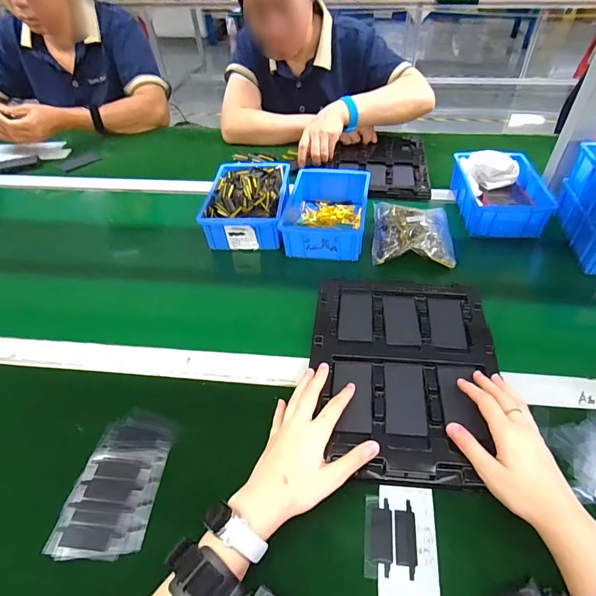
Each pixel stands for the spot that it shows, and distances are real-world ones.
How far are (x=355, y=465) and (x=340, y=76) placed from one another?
92.0 cm

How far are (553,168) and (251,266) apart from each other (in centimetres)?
58.3

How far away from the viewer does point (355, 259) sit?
61.3 centimetres

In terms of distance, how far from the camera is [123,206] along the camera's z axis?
1.43m

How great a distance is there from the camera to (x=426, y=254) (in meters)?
0.58

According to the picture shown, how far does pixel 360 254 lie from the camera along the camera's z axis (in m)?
0.62

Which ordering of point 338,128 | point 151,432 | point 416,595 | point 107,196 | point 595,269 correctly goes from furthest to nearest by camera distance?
1. point 107,196
2. point 338,128
3. point 595,269
4. point 151,432
5. point 416,595

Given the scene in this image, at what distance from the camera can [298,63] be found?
37.02 inches

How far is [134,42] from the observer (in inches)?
42.72

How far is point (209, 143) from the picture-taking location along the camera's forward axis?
1015mm

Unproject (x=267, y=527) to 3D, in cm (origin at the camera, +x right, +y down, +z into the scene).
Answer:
(-2.4, 18.7, 29.8)

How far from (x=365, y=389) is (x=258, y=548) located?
0.620 feet

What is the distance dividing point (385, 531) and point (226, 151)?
0.92 m

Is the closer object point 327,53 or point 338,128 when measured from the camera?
point 338,128

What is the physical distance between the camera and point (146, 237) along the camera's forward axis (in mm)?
1403

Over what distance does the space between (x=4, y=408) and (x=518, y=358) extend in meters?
0.92

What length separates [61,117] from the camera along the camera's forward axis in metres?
1.00

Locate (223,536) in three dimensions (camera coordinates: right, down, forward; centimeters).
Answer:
(-5.6, 18.2, 28.0)

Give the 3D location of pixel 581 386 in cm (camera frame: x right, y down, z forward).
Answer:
(34.0, 10.6, 41.8)

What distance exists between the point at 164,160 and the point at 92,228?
49.1 centimetres

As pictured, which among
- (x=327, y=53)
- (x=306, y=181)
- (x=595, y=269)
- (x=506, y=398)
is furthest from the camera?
(x=327, y=53)

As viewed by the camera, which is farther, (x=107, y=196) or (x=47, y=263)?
(x=107, y=196)

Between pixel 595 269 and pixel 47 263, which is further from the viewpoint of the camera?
pixel 47 263
